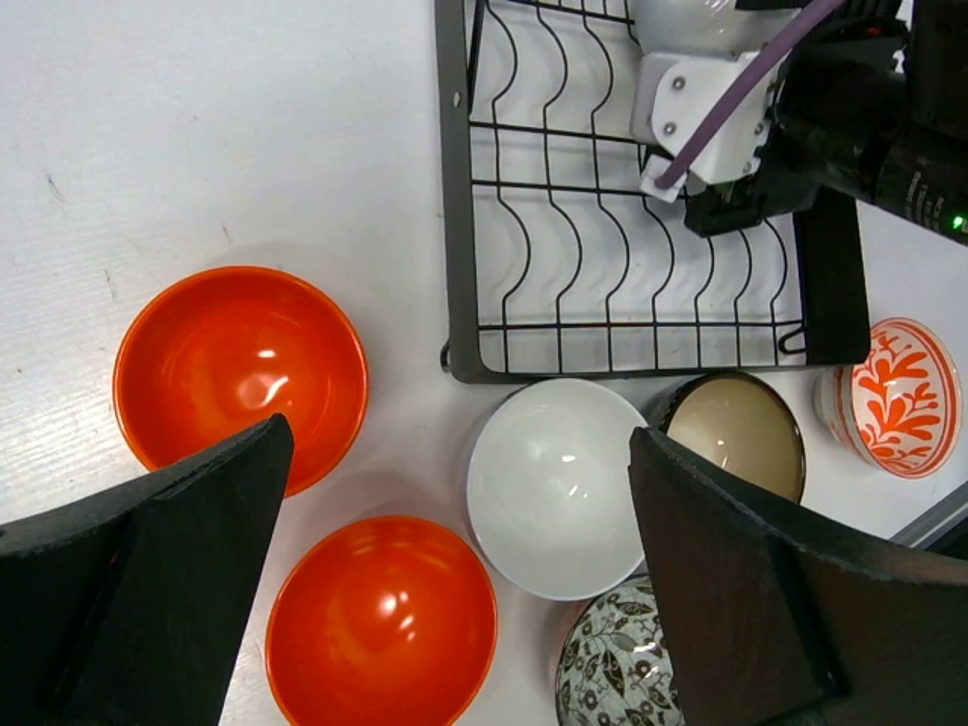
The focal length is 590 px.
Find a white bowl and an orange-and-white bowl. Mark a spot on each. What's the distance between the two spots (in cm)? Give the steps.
White bowl: at (549, 495), depth ≈ 37.9 cm
Orange-and-white bowl: at (893, 407), depth ≈ 46.4 cm
Gap in the image plane ≈ 28.7 cm
Depth gap = 46.4 - 37.9 = 8.5 cm
Total distance = sqrt(gap in the image plane^2 + depth gap^2) = sqrt(28.7^2 + 8.5^2) = 29.9 cm
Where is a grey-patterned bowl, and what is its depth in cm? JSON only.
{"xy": [613, 681], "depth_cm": 37.4}
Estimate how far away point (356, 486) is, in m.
0.342
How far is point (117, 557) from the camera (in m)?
0.080
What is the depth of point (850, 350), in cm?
40.7
